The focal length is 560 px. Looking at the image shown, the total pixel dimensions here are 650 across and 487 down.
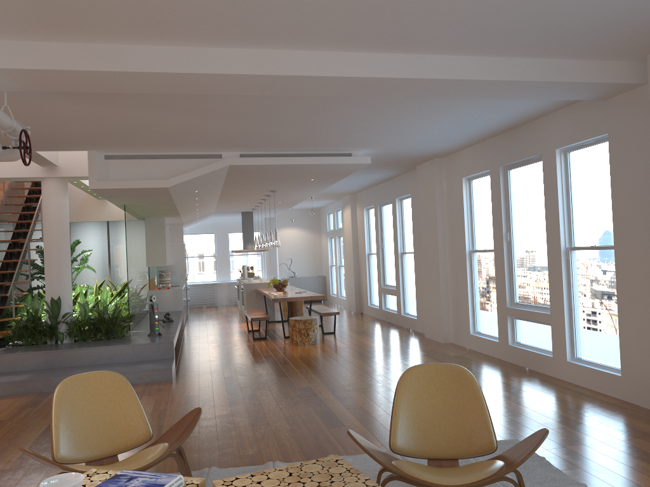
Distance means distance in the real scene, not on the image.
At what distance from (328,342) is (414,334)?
4.79 feet

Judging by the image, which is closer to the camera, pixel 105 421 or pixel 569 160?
pixel 105 421

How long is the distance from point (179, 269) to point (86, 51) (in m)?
10.6

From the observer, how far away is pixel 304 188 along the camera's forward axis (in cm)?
962

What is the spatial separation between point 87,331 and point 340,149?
411 centimetres

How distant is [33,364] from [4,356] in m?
0.34

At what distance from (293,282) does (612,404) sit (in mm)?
11763

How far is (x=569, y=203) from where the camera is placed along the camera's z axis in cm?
563

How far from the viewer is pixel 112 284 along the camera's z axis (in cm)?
1123

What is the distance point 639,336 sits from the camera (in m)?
4.67

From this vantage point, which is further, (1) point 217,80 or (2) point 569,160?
(2) point 569,160

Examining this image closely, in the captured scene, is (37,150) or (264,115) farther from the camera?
(37,150)

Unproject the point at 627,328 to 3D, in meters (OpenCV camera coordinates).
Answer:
(2.58, 0.72, 4.80)

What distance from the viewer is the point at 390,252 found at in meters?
10.9

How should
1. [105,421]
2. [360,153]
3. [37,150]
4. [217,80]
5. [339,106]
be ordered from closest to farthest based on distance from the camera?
[105,421]
[217,80]
[339,106]
[37,150]
[360,153]

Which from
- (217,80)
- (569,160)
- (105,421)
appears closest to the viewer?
(105,421)

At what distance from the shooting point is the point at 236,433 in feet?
14.7

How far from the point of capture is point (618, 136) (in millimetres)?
4809

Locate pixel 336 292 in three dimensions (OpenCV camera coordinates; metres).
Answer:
(0.30, 1.33, 15.46)

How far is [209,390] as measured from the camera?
19.6 ft

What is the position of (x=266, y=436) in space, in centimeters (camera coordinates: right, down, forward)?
(-45, 150, 436)

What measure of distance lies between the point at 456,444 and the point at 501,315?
410cm

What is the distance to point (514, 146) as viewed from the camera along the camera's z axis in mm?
6382
